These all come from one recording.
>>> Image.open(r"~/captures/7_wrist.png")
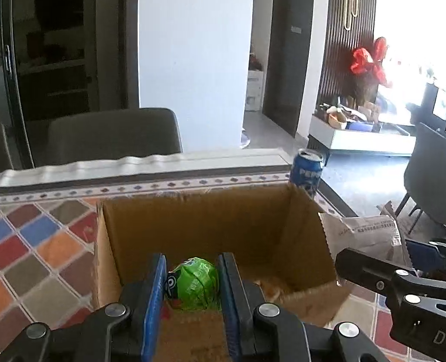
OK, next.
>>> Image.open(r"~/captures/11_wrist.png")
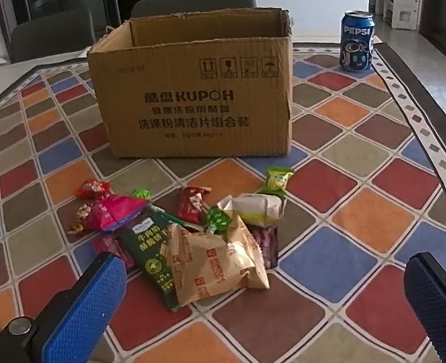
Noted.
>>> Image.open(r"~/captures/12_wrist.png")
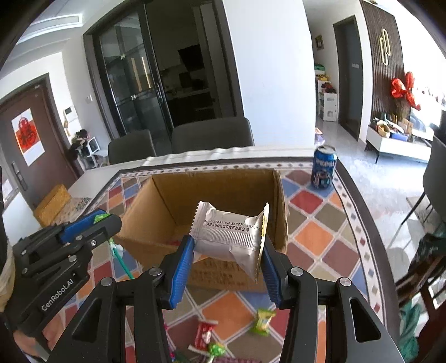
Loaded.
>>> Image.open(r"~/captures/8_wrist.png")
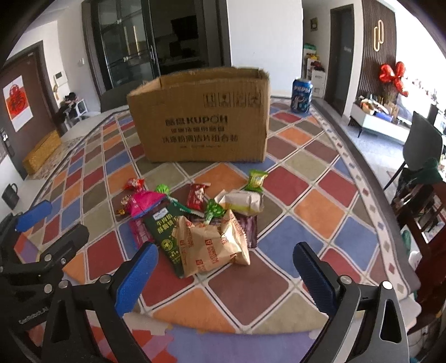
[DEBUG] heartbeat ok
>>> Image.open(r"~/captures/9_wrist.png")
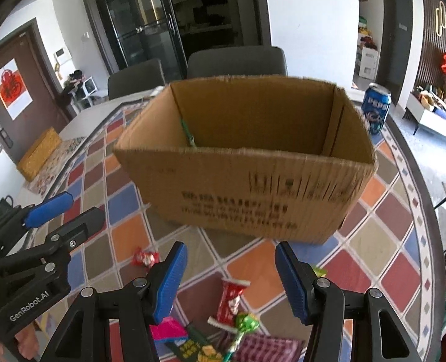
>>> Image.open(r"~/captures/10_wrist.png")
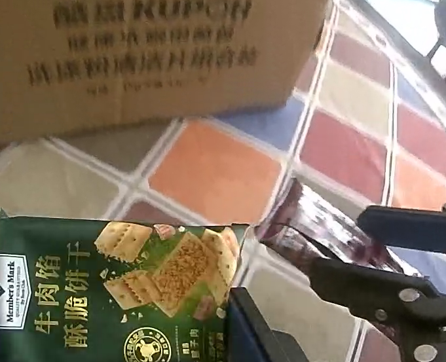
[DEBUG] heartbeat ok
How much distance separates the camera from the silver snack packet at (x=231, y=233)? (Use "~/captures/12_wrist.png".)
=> Roughly 10 centimetres
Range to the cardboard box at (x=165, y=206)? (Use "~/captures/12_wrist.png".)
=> Roughly 35 centimetres
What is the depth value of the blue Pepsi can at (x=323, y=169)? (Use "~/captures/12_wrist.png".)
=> Roughly 37 centimetres
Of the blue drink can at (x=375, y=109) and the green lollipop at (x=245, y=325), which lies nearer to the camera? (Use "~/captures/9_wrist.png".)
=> The green lollipop
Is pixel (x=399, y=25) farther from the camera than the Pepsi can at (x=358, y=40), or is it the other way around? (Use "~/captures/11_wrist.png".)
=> Pixel (x=399, y=25)
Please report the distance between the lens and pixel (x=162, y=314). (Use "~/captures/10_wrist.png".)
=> Roughly 11 centimetres
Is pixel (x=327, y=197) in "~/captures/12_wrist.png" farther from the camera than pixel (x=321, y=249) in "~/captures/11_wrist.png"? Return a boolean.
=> True
